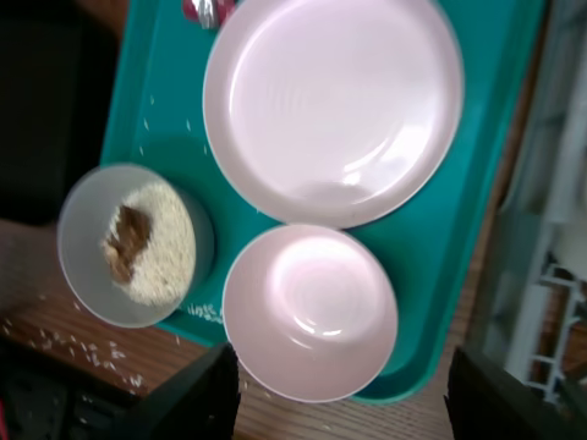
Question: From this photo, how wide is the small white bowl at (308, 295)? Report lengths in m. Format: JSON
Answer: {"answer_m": 0.121}

